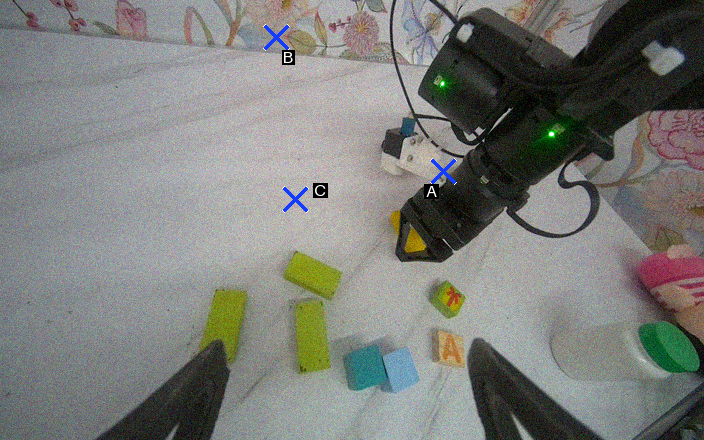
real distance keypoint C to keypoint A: 193 mm
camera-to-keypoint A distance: 281 mm
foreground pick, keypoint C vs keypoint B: keypoint C
